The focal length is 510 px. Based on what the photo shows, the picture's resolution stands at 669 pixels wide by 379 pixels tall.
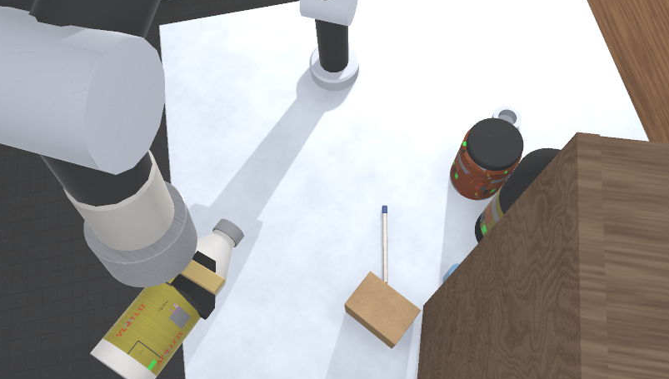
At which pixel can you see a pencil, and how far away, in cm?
(385,245), 83.8 cm

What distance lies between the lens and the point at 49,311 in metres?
1.68

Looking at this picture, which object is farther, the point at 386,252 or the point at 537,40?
the point at 537,40

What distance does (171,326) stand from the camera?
1.500ft

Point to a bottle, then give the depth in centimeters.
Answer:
(161, 318), 45.4 centimeters

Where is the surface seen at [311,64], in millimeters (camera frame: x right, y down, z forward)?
(-42, -227, 935)

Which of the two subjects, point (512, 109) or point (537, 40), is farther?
point (537, 40)

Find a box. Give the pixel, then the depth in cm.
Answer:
(381, 309), 72.7 cm

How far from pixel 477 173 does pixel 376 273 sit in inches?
8.89

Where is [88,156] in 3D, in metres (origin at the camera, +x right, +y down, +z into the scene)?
(-0.113, -0.015, 0.237)

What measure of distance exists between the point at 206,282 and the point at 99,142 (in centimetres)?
17.8

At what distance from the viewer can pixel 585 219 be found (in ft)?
0.76

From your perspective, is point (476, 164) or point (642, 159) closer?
point (642, 159)

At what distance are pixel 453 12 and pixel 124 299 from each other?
1.34m

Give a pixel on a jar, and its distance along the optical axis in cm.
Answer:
(486, 158), 74.3 cm

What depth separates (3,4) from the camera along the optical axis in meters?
2.13

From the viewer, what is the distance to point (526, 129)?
0.91 meters

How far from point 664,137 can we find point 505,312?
91.5 centimetres

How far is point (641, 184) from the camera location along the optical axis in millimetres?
237

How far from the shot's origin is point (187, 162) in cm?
91.4

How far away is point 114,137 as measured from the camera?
0.25 metres
